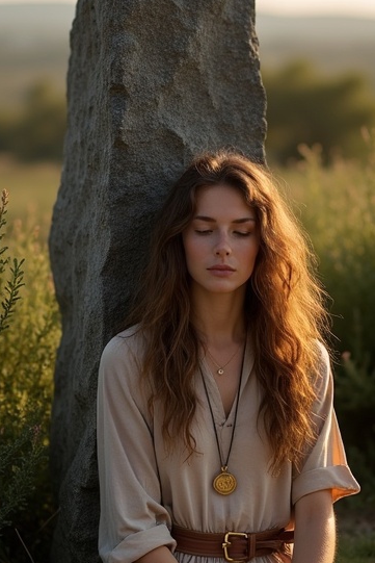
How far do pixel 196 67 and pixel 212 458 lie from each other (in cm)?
136

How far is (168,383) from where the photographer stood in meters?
3.03

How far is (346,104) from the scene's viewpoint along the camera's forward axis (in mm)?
31423

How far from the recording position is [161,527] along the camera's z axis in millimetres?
2911

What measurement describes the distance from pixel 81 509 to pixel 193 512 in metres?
0.59

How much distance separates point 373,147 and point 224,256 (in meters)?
3.45

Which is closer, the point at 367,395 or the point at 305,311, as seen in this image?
the point at 305,311

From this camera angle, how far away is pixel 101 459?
3096mm

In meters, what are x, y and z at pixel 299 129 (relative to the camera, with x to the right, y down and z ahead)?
(3.45, -4.67, 31.80)

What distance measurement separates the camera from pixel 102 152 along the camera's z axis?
3548 millimetres

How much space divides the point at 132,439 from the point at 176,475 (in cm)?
17

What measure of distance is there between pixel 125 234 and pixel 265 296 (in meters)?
0.51

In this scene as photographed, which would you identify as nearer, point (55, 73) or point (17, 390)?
point (17, 390)

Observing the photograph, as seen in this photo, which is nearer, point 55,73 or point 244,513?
point 244,513

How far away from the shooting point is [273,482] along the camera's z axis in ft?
10.2

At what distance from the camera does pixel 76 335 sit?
3.80 meters

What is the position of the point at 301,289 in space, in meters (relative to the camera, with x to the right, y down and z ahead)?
(0.38, 0.03, 3.39)

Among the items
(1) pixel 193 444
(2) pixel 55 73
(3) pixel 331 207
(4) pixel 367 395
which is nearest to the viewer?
(1) pixel 193 444

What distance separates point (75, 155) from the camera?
401cm

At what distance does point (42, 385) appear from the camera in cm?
440

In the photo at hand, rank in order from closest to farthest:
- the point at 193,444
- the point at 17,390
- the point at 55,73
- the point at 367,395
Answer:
the point at 193,444 → the point at 17,390 → the point at 367,395 → the point at 55,73

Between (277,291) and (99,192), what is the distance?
726mm

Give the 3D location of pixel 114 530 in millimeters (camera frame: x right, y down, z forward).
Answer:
(-210, 715, 2955)
